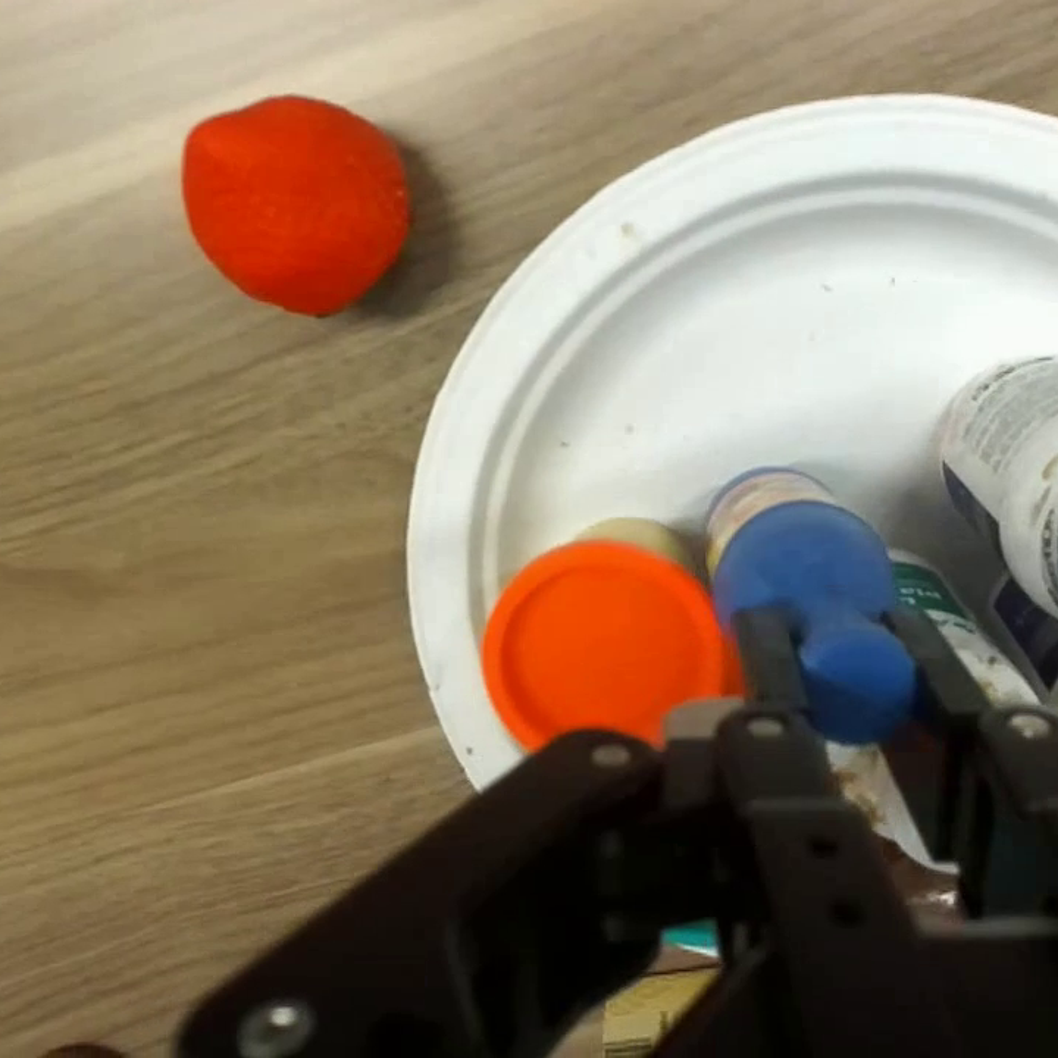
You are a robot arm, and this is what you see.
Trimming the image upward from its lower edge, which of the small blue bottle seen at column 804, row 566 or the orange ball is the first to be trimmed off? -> the small blue bottle
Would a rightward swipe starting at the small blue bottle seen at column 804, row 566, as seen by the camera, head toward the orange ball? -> no
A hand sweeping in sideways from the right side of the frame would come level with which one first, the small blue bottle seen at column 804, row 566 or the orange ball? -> the small blue bottle
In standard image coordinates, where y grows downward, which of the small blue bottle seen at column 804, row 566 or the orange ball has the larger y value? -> the small blue bottle
